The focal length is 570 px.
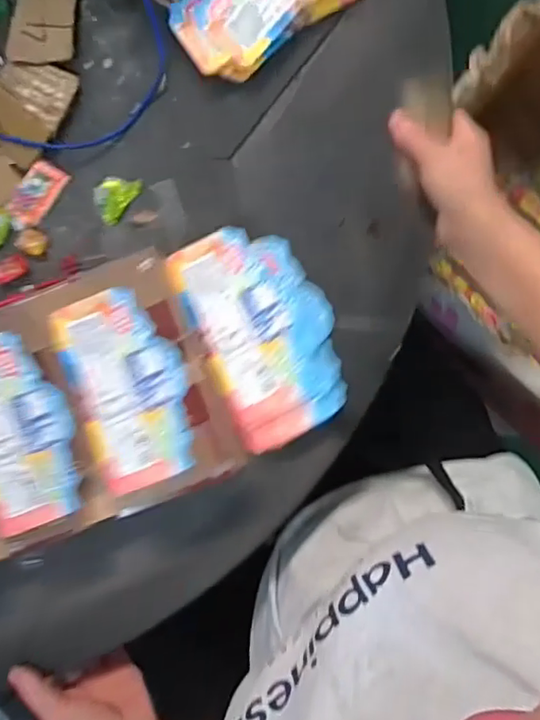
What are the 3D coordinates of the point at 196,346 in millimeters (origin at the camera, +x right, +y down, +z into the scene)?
(-57, -11, 439)

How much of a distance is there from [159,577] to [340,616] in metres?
0.219

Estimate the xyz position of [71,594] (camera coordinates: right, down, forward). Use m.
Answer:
(-0.170, 0.200, 0.483)

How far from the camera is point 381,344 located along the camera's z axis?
0.461m

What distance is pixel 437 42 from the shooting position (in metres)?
0.478

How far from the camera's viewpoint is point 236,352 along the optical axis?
17.47 inches

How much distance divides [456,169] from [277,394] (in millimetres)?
223

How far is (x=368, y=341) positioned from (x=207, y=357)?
130mm

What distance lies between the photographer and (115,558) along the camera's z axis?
485 millimetres

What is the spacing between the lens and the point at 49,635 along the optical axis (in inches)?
18.98

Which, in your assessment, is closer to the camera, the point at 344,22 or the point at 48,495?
the point at 48,495

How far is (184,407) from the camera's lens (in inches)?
16.41

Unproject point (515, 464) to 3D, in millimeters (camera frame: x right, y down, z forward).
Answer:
(246, 104, 566)

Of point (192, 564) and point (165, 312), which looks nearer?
point (165, 312)

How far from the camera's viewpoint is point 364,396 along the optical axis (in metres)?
0.467

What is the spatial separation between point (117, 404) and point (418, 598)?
9.66 inches

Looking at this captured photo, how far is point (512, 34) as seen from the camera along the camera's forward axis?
1.960 ft

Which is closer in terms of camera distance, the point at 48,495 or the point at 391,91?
the point at 48,495

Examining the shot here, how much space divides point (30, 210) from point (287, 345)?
0.820 feet

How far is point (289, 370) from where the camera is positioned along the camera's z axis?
0.444m

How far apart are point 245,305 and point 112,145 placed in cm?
18.9
